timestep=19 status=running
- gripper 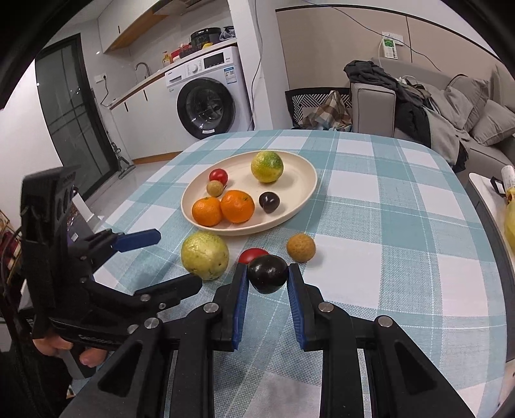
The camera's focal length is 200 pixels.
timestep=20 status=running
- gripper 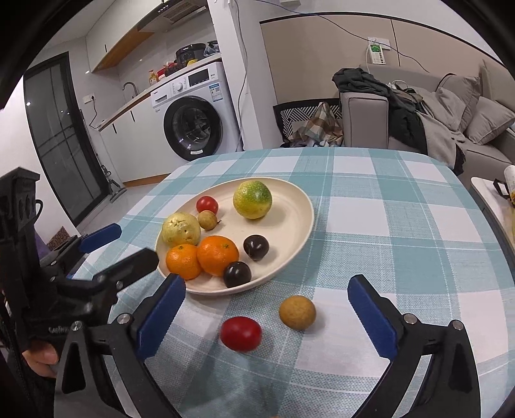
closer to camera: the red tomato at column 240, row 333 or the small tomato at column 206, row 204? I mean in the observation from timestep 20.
red tomato
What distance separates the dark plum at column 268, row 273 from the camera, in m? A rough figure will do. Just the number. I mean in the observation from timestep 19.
0.11
